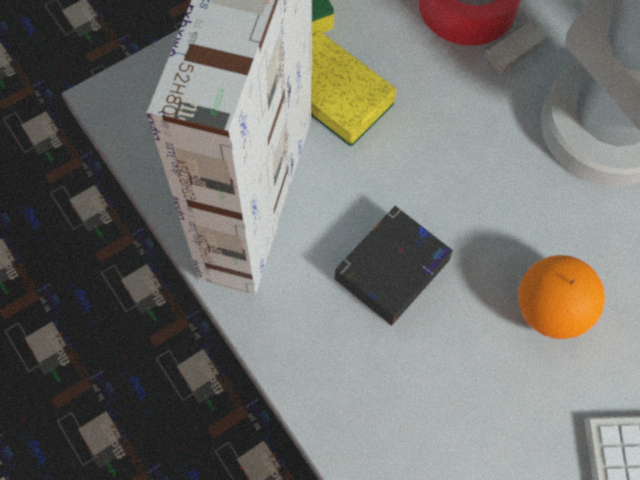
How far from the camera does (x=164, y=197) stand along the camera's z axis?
94.1cm

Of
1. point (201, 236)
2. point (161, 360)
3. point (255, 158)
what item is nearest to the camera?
point (255, 158)

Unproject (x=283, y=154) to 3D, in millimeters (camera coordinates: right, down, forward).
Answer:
(-34, -79, 852)

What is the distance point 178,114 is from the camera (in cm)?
61.0

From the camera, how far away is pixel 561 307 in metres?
0.83

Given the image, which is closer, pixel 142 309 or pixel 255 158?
pixel 255 158

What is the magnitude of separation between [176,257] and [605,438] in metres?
0.44

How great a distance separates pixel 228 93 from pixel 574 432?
0.47 m

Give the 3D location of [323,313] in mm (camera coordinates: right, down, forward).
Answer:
(3, 71, 894)

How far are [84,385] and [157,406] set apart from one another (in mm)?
131

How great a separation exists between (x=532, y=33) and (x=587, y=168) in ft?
0.58

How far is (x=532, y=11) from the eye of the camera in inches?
40.76

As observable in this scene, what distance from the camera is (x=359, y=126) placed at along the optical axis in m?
0.94

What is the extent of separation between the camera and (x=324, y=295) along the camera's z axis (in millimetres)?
902

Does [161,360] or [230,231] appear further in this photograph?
[161,360]

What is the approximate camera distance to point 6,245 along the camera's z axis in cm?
166.3

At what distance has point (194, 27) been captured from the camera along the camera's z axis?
2.089 feet

